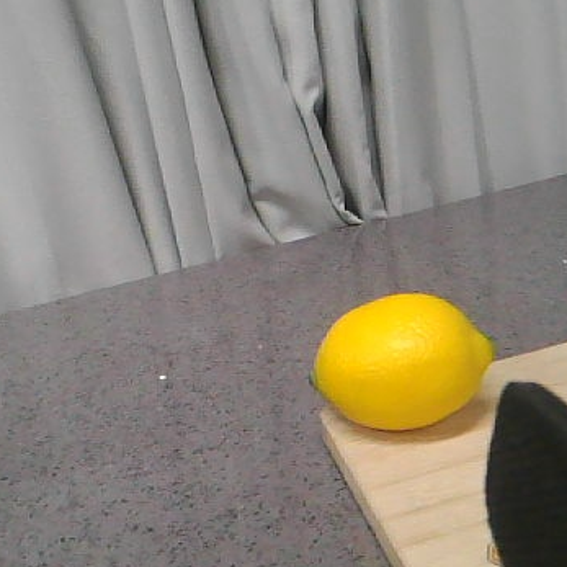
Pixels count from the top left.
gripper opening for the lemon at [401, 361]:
77 mm.
